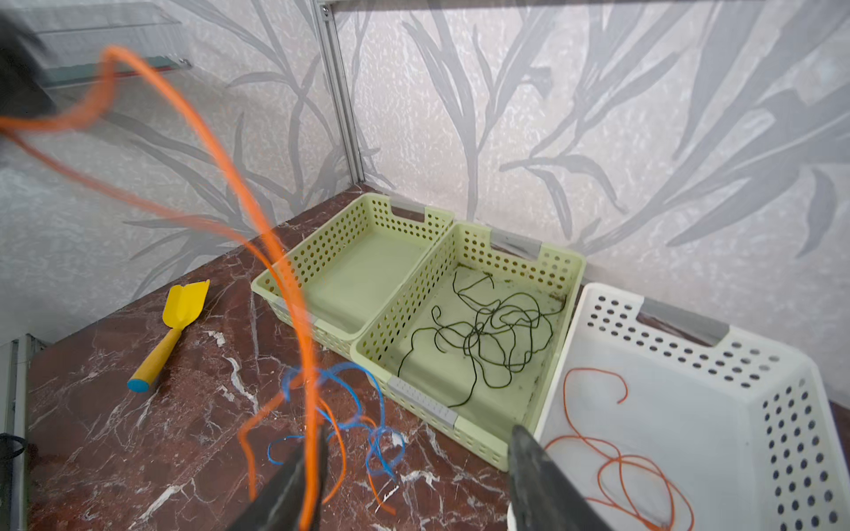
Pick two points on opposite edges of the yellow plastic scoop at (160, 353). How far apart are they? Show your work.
True span ~ 19.4 cm
Edge pixels: (143, 391), (193, 283)
Apparent span = sqrt((193 - 143)**2 + (391 - 283)**2) = 119 px
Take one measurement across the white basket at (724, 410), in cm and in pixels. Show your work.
True span ~ 17.4 cm
Edge pixels: (686, 497), (742, 330)
Apparent span = sqrt((742 - 686)**2 + (497 - 330)**2) = 176 px
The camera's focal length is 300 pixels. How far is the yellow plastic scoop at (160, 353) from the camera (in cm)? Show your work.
Distance = focal length * true span / apparent span = 300 * 19.4 / 119 = 48.9 cm
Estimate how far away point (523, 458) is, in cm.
8.0
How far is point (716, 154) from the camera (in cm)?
34.9
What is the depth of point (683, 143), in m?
0.364
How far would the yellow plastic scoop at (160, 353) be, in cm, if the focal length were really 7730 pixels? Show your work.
Distance = focal length * true span / apparent span = 7730 * 19.4 / 119 = 1260.2 cm
